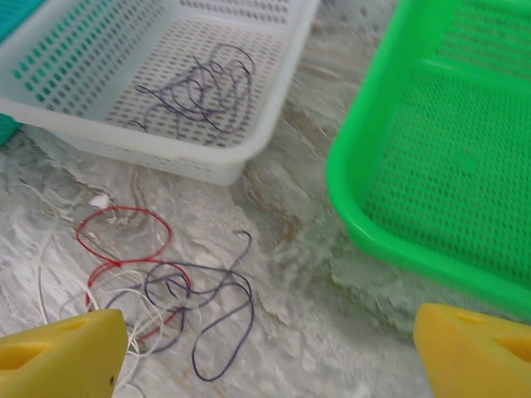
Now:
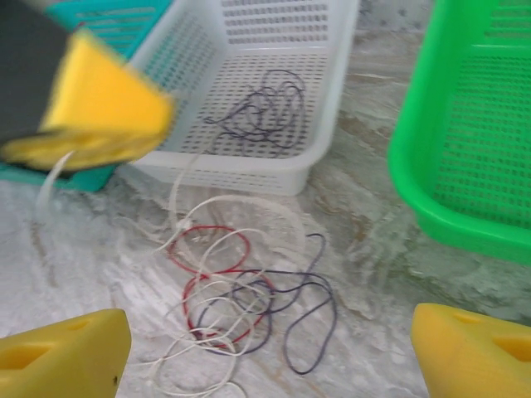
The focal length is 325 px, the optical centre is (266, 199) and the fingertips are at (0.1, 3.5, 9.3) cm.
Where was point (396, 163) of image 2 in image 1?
[333, 170]
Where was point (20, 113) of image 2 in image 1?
out of view
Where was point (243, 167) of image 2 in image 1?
[174, 150]
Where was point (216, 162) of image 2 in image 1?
[144, 139]
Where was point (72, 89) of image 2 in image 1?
out of view
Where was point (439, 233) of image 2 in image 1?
[364, 245]
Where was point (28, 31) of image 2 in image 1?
out of view
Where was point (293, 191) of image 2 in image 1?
[226, 182]
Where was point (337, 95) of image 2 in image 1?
[284, 87]
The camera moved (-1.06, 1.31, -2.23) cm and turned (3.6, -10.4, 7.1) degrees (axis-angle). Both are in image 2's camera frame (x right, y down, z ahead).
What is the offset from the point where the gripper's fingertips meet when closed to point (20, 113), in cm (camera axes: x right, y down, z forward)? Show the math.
Match in image 1: out of view, so can't triangulate
Estimated depth: about 10.7 cm
Right of the camera = (x - centre x) * depth / focal length = (20 - 266) * 10.7 / 325 = -8.1 cm
Down from the camera = (y - centre y) * depth / focal length = (113 - 199) * 10.7 / 325 = -2.8 cm
Offset = (right, down, depth) - fingertips = (-8.1, -2.8, 10.7) - (0.1, 3.5, 9.3) = (-8.2, -6.3, 1.4) cm
Between the fingers? no
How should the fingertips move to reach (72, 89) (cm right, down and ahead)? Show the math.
Match in image 1: out of view, so can't triangulate
Estimated depth: about 10.7 cm
Right of the camera = (x - centre x) * depth / focal length = (72 - 266) * 10.7 / 325 = -6.4 cm
Down from the camera = (y - centre y) * depth / focal length = (89 - 199) * 10.7 / 325 = -3.6 cm
Offset = (right, down, depth) - fingertips = (-6.4, -3.6, 10.7) - (0.1, 3.5, 9.3) = (-6.5, -7.1, 1.4) cm
Between the fingers? no
